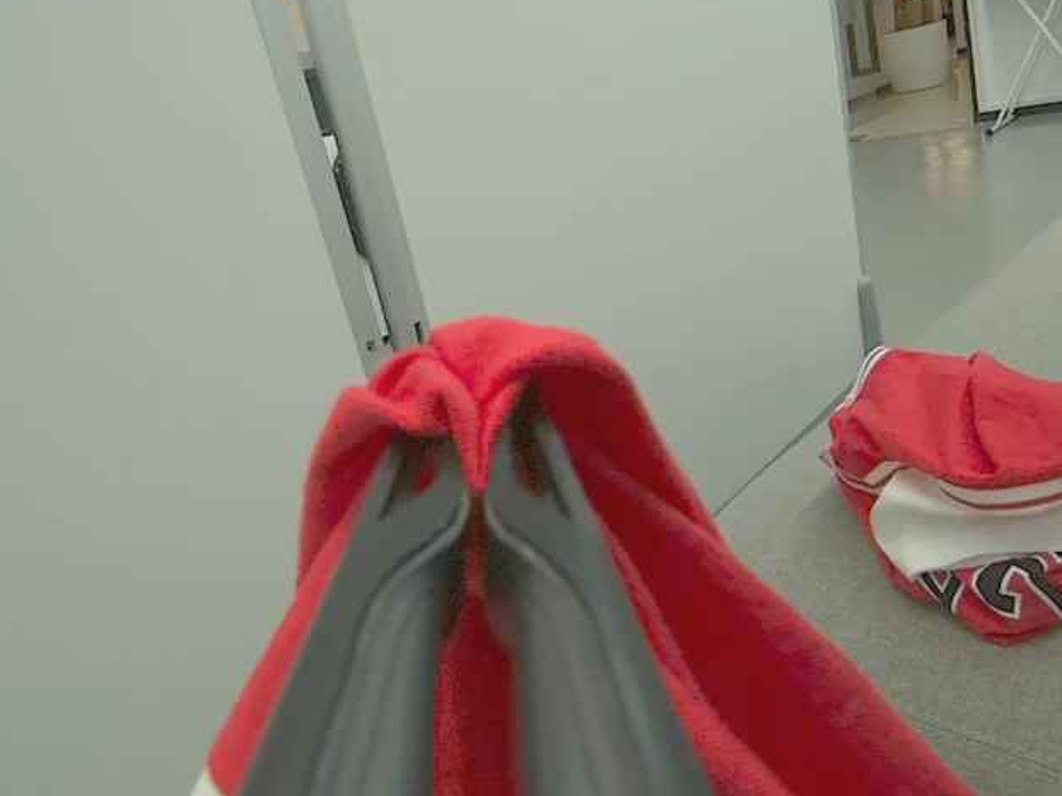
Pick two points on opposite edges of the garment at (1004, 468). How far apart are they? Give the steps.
Physical size ≈ 13.2 cm
Edges: (970, 624), (1026, 375)
Size in the image = √((1026 - 970)² + (624 - 375)²) = 255 px
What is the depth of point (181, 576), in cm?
63.7
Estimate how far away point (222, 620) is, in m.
0.659
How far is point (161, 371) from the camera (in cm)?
62.2
